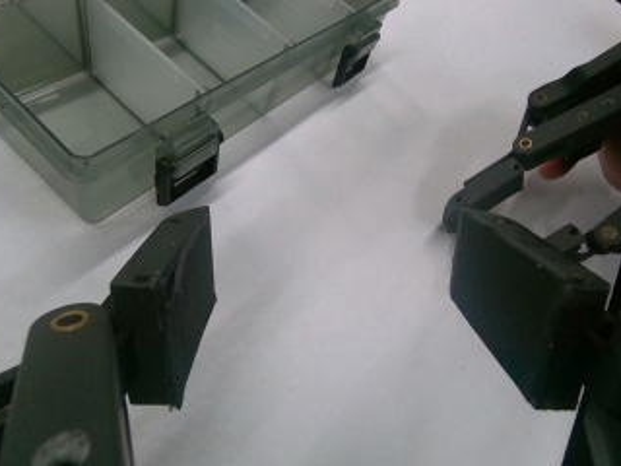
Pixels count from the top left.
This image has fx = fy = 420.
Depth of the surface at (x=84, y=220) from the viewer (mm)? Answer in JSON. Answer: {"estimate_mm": 145}
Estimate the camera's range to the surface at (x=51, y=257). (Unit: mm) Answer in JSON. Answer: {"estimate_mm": 138}
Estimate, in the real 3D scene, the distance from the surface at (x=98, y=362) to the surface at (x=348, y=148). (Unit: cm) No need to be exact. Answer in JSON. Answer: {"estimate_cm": 17}
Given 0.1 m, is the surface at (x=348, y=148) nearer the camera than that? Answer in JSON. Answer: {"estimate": false}
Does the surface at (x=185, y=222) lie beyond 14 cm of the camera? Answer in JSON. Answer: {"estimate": false}
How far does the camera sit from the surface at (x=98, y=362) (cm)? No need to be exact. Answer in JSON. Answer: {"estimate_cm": 6}
